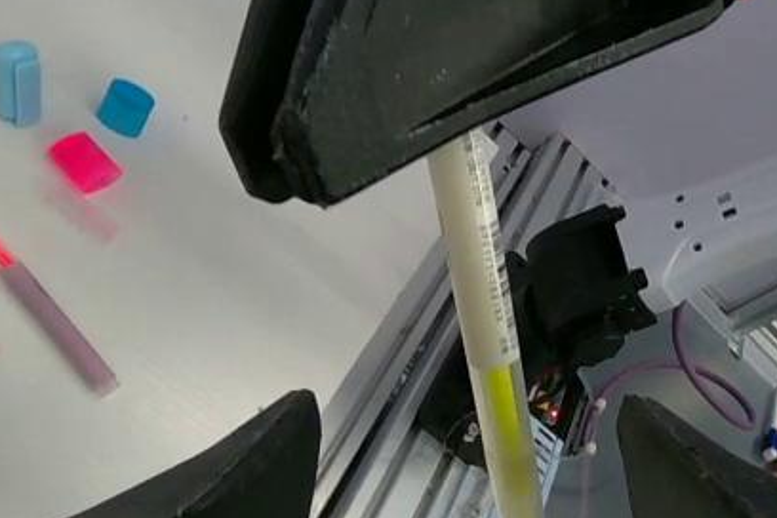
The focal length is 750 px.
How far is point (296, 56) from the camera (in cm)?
9.1
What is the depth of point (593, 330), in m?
0.462
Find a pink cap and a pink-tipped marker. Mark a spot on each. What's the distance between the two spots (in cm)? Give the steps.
Pink cap: at (77, 155), depth ≈ 41.6 cm
Pink-tipped marker: at (18, 278), depth ≈ 37.3 cm
Offset across the image ≈ 7.3 cm
Depth offset = 41.6 - 37.3 = 4.3 cm
Straight-line distance = √(offset across the image² + depth offset²) = √(7.3² + 4.3²) = 8.5 cm
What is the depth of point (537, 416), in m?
0.577
